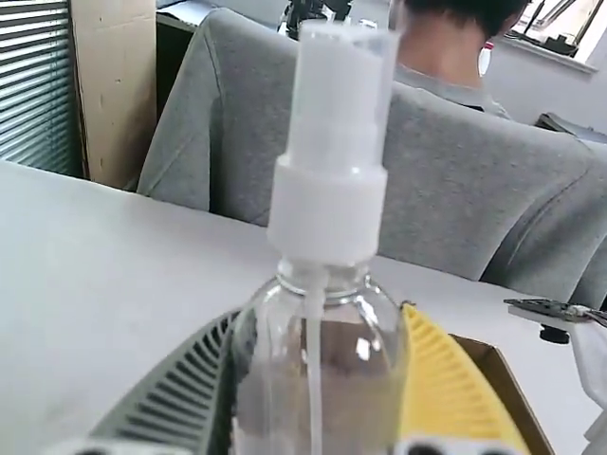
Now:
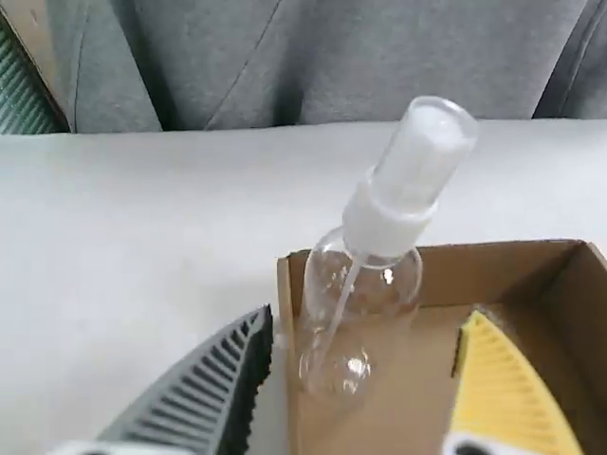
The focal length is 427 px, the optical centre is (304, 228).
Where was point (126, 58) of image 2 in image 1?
[205, 168]
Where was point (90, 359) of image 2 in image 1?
[138, 358]
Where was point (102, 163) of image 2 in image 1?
[164, 232]
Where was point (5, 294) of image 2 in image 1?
[81, 299]
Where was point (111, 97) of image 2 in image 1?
[183, 190]
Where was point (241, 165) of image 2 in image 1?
[264, 259]
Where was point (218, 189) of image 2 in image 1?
[246, 271]
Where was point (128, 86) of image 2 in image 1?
[198, 186]
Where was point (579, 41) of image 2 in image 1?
[515, 238]
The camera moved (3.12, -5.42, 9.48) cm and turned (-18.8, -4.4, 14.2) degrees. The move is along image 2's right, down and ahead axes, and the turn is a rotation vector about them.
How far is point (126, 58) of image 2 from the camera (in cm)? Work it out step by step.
Match in image 1: (205, 168)
Lens distortion: small
Corrected for the turn = (205, 168) rotated by (18.8, 4.4, -14.2) degrees = (200, 42)
Parallax in x = 200 − 126 = 74 px
Pixels from centre = 200 − 304 = -104 px
Depth = (focal length × move right − pixels from centre × move ahead) / parallax = (427 × 3.12 − (-104) × 9.48) / 74 = (1332.24 − (-985.92)) / 74 = 2318.16 / 74 = 31.3 cm
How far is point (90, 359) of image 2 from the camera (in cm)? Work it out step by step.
Match in image 1: (138, 358)
Lens distortion: small
Corrected for the turn = (138, 358) rotated by (18.8, 4.4, -14.2) degrees = (200, 244)
Parallax in y = 244 − 359 = -115 px
Pixels from centre = 244 − 228 = 16 px
Depth = (focal length × move down − pixels from centre × move ahead) / parallax = (427 × (-5.42) − 16 × 9.48) / (-115) = (-2314.34 − 151.68) / (-115) = -2466.02 / (-115) = 21.4 cm
